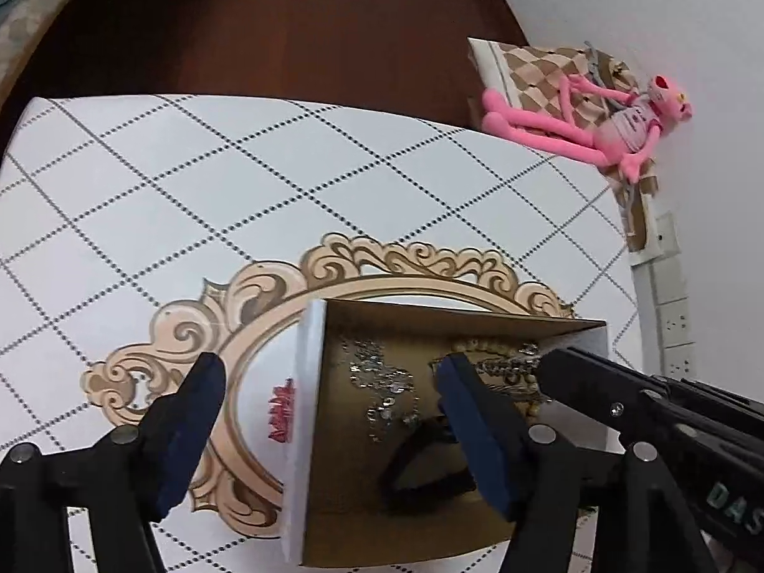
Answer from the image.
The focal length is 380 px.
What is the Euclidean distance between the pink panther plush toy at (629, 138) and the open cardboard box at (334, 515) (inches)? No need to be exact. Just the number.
30
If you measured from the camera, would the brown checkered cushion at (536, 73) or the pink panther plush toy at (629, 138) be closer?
pink panther plush toy
